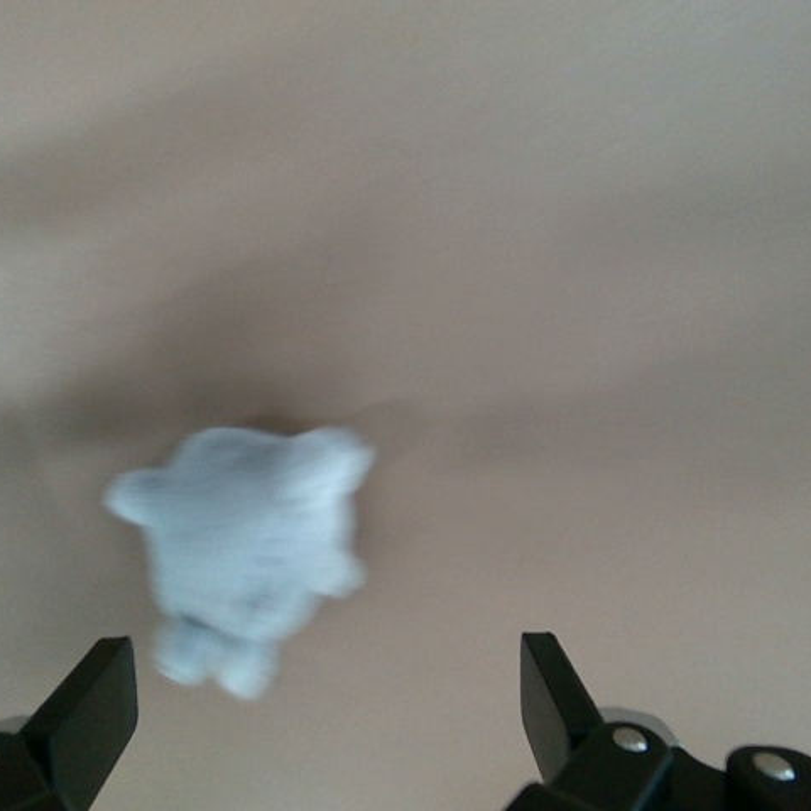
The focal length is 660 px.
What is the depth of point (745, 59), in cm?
27.8
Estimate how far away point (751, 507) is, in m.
0.332
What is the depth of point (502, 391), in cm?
32.0
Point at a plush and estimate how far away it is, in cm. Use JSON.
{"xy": [245, 519], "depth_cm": 27.8}
